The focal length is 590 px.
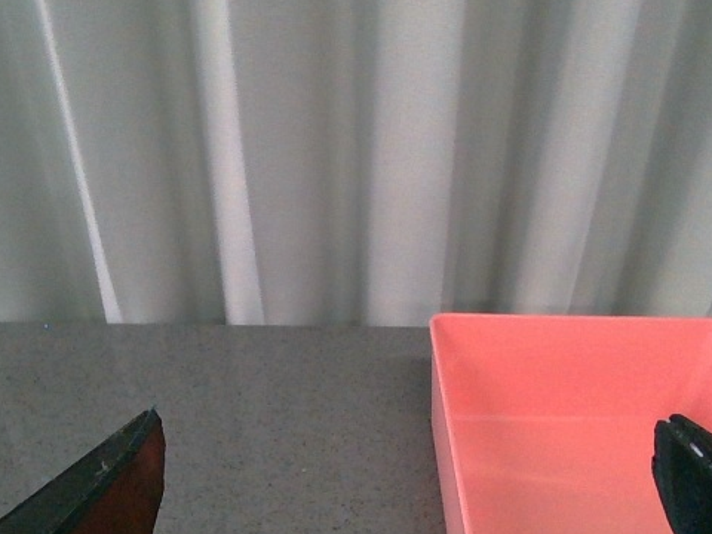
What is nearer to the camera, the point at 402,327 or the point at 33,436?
the point at 33,436

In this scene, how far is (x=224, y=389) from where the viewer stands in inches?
22.08

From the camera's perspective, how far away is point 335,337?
64.8cm

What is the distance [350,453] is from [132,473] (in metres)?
0.42

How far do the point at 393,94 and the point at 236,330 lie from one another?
11.98 inches

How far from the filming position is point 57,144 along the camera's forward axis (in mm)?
598

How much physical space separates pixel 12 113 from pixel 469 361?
19.79 inches

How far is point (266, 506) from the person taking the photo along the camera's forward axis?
43.5cm

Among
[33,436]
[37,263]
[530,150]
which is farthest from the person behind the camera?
[37,263]

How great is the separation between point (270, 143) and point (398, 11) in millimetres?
164

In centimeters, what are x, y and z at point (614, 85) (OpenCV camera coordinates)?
(22.9, -16.1, 53.2)

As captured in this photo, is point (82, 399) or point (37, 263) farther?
point (37, 263)

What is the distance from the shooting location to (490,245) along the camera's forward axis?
65.5 centimetres

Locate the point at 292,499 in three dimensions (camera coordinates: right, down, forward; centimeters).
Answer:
(-4.8, 17.8, 44.2)

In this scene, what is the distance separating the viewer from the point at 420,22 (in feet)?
1.70

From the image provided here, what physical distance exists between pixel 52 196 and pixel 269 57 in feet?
0.96

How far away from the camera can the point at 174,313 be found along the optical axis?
26.96 inches

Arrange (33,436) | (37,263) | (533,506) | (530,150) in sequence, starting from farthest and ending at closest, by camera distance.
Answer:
(37,263), (530,150), (33,436), (533,506)

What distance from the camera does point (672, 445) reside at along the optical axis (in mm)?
94

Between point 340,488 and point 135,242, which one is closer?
point 340,488

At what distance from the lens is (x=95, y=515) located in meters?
0.07

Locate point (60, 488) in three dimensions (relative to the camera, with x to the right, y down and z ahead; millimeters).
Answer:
(-39, 29, 76)

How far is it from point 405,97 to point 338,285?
0.23 m
